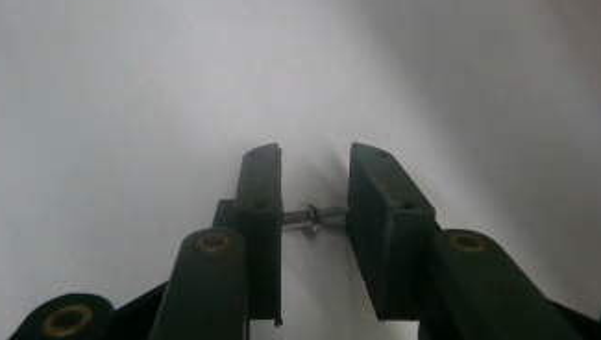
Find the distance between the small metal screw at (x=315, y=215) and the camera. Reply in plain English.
Depth: 10.0 centimetres.
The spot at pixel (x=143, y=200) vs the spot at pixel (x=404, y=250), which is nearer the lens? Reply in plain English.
The spot at pixel (x=404, y=250), by the look of it.
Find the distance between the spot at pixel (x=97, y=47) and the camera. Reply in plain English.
It's roughly 12.4 centimetres from the lens.
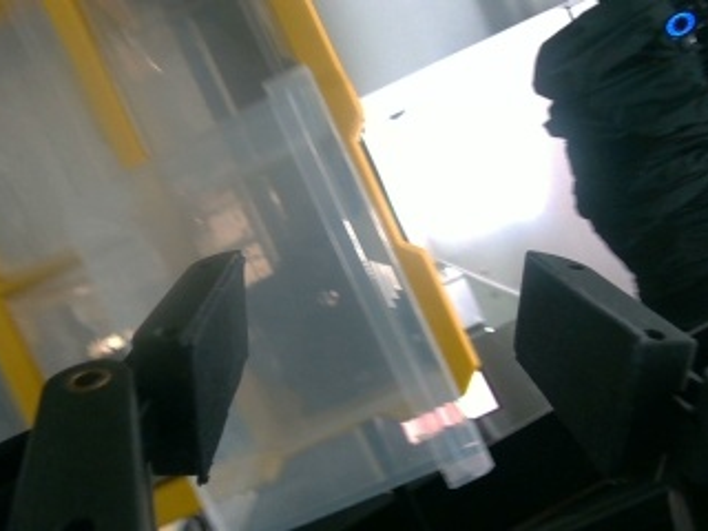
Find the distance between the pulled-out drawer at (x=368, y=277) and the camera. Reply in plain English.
Depth: 21.9 centimetres.
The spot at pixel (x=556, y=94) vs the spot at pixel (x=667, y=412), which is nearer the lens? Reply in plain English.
The spot at pixel (x=667, y=412), by the look of it.
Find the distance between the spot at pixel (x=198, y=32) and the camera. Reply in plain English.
It's roughly 22.2 centimetres from the lens.
